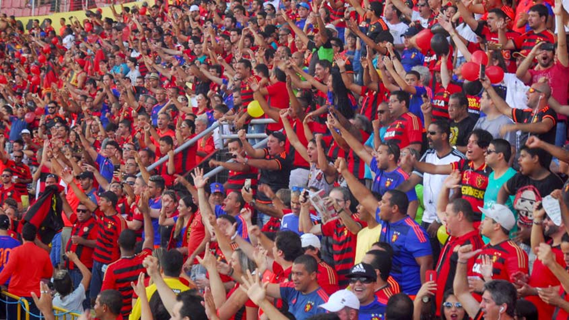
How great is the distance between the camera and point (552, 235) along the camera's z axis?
13.2 metres

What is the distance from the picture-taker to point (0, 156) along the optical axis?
3034cm

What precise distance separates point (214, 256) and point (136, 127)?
46.1ft

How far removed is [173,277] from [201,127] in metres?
11.0

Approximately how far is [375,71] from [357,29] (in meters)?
2.12

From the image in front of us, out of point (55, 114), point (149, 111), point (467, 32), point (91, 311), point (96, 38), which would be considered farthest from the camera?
point (96, 38)

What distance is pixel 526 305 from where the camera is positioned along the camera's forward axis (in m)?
11.6

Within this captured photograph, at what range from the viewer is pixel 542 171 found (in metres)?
14.8

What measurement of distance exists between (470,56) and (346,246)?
5.24 metres

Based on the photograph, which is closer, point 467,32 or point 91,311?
point 91,311

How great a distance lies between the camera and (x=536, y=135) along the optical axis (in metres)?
16.7

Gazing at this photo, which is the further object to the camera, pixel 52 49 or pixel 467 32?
pixel 52 49

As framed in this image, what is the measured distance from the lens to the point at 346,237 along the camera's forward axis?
51.3ft

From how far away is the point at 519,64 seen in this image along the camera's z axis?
1980cm

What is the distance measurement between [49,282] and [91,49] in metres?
24.7

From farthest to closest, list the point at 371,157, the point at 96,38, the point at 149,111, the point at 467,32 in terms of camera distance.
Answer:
the point at 96,38 → the point at 149,111 → the point at 467,32 → the point at 371,157

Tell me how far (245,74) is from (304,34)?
186 cm

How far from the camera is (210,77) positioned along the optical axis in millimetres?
30594

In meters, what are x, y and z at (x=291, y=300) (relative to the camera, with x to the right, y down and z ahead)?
(0.05, 1.06, 13.48)

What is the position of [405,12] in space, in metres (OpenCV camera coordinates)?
(1.80, -2.20, 26.58)

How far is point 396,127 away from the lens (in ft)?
61.7

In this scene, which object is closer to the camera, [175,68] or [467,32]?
[467,32]

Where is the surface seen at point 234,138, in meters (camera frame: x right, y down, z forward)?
(-0.68, -0.29, 23.98)
